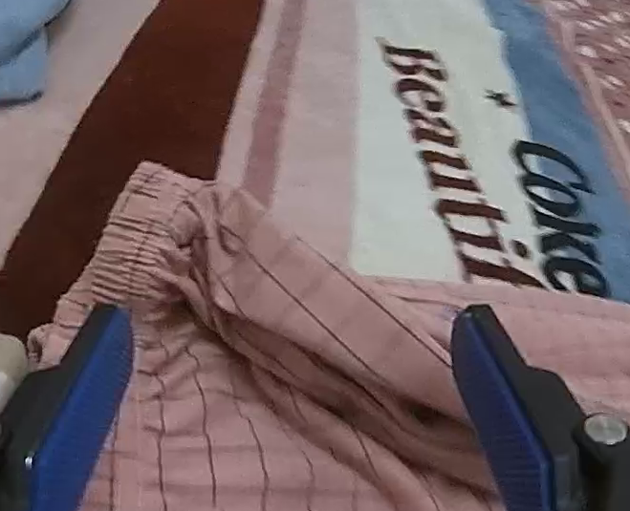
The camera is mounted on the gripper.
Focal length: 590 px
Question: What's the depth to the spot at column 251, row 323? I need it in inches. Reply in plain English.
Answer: Relative to the camera, the spot at column 251, row 323 sits at a depth of 7.8 in.

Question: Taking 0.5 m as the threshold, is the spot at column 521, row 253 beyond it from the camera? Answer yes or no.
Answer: No.

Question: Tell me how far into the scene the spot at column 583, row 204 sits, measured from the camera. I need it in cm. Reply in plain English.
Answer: The spot at column 583, row 204 sits 37.8 cm from the camera.

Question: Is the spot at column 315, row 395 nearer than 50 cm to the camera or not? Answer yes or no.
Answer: Yes.

